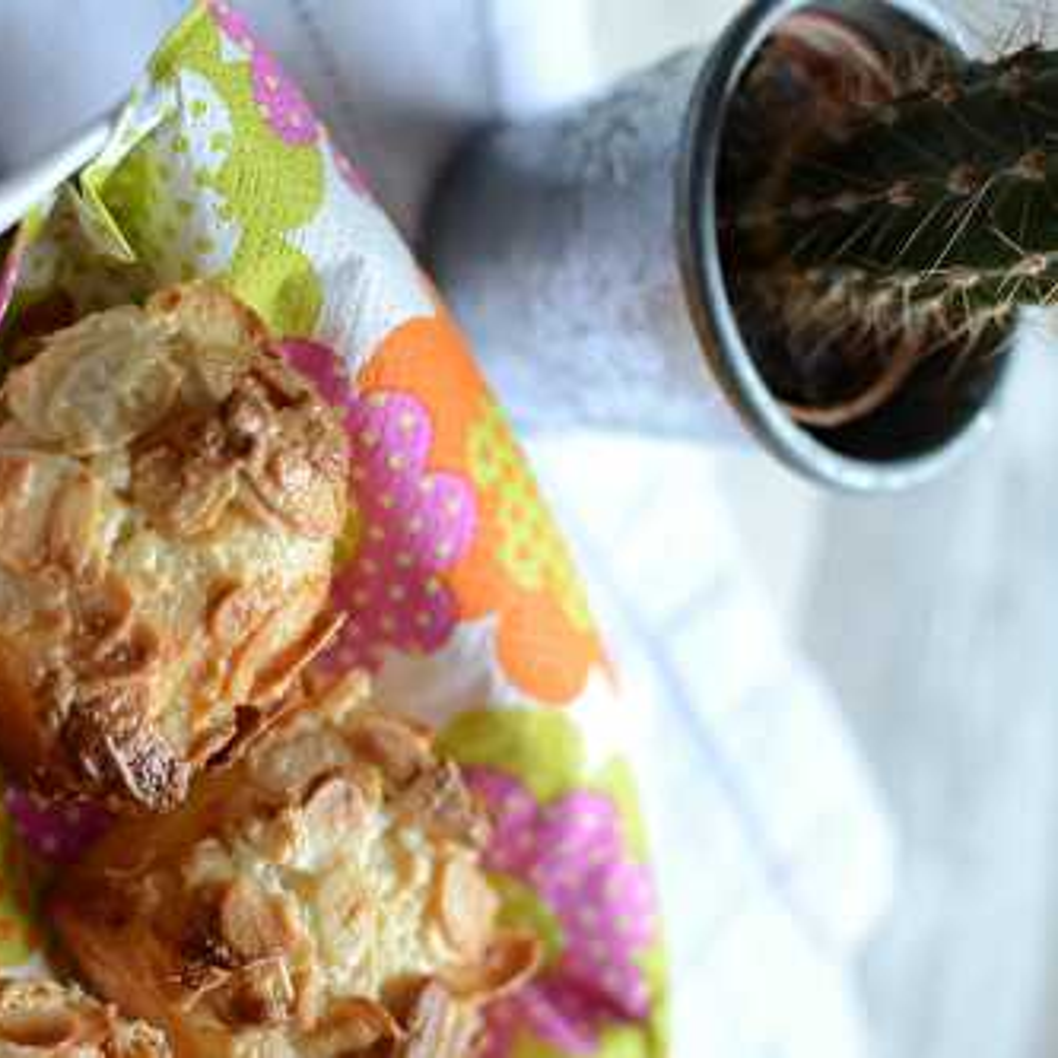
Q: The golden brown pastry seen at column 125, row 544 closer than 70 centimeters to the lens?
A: yep
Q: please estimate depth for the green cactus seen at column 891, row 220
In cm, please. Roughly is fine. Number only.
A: 38
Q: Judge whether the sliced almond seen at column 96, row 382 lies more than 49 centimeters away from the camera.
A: nope
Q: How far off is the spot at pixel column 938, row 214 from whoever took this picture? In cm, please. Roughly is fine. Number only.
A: 38
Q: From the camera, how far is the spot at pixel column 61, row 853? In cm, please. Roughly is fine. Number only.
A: 38
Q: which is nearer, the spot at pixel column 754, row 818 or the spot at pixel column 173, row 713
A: spot at pixel column 173, row 713
